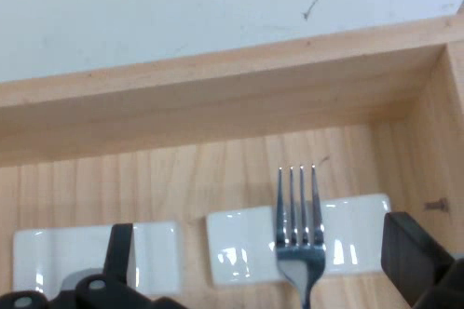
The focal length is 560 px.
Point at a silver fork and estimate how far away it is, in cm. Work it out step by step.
Pixel: (301, 258)
Opposite edges: (276, 243), (323, 243)
Span in pixels = 323 - 276 = 47 px
True span: about 2.5 cm
Depth = focal length * true span / span in pixels = 560 * 2.5 / 47 = 29.8 cm
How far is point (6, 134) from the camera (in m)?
0.331
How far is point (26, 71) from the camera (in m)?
0.459
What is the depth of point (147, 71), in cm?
28.9
